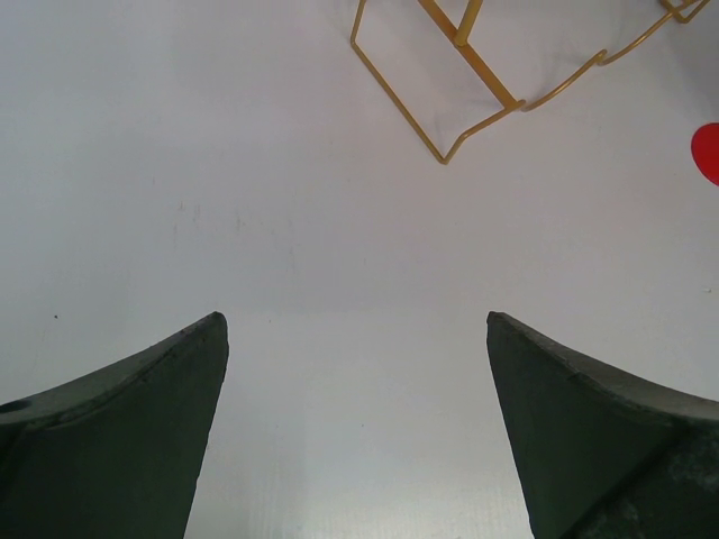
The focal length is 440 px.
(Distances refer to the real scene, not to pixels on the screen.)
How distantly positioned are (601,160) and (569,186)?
1.90 inches

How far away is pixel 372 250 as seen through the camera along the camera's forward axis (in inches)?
14.10

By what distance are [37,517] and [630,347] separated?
0.405 meters

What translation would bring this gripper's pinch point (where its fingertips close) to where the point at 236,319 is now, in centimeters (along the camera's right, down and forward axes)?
(-9.4, 1.9, 18.2)

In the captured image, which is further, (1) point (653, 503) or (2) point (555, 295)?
(2) point (555, 295)

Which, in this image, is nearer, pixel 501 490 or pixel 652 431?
pixel 652 431

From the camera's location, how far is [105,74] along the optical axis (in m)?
0.371

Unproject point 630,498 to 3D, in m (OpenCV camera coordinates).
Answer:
(0.044, 0.037, 0.071)

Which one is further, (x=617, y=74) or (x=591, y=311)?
(x=617, y=74)

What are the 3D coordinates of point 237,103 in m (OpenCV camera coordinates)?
(-0.109, -0.145, 0.378)

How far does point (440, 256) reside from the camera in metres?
0.364

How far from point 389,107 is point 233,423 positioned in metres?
0.295

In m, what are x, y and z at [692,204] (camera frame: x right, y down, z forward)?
(0.312, -0.062, 0.408)

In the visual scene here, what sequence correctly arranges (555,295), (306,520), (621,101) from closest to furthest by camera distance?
1. (306,520)
2. (555,295)
3. (621,101)

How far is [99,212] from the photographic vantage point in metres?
0.339

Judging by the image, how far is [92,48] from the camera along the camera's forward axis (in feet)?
1.234

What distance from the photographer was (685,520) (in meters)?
0.063

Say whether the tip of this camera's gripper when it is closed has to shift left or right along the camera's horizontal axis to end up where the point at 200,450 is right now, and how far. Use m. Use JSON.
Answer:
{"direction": "left", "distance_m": 0.044}

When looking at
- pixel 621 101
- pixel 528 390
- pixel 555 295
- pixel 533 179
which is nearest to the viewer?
pixel 528 390

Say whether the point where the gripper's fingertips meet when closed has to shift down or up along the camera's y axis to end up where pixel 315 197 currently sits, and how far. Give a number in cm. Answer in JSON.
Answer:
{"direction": "up", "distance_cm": 7.9}

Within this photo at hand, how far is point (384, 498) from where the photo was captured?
31.1cm

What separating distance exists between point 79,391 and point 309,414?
0.251 meters

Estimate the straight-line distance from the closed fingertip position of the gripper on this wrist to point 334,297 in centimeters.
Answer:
19.6

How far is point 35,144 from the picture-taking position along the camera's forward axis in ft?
1.140

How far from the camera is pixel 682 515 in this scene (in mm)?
63

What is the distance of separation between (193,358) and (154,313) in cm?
23.4

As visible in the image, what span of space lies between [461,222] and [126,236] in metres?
0.271
